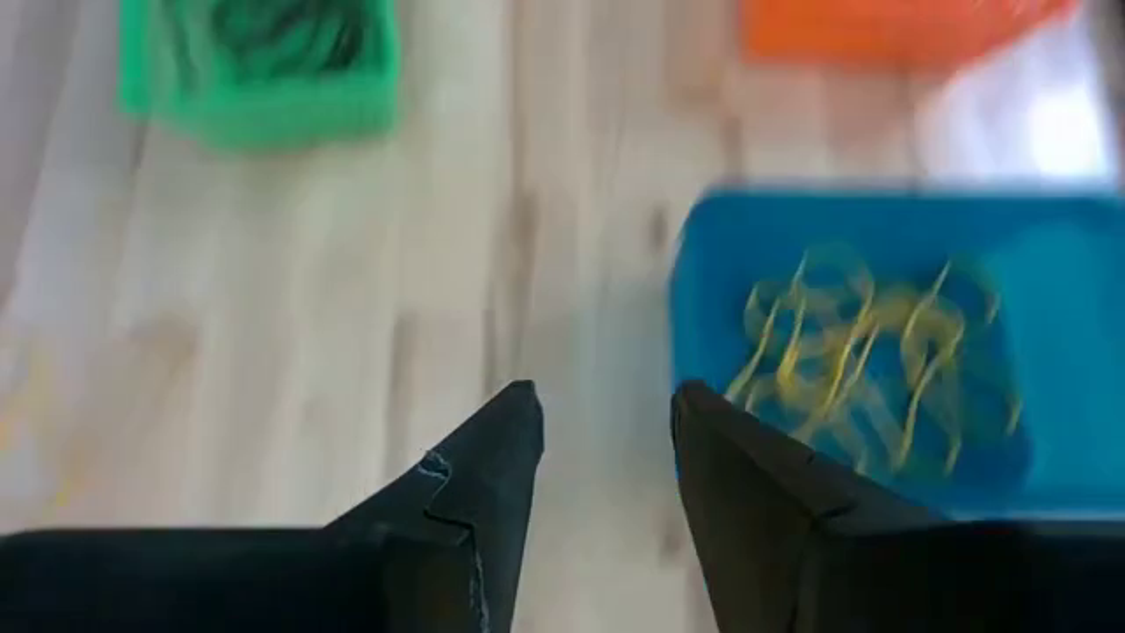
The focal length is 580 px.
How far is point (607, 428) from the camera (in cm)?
26.0
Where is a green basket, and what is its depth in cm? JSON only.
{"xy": [299, 111], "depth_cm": 25.1}
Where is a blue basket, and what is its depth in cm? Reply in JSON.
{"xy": [1045, 240], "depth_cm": 25.2}
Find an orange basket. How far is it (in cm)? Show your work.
Pixel: (904, 34)
Edge pixels: (744, 34), (1022, 34)
Size in the image = 1022 − 744 = 278 px
Actual size ≈ 13.1 cm
Depth = focal length × actual size ÷ size in the image = 580 × 13.1 ÷ 278 = 27.3 cm
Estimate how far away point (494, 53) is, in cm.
30.7
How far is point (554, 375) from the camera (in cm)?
26.5
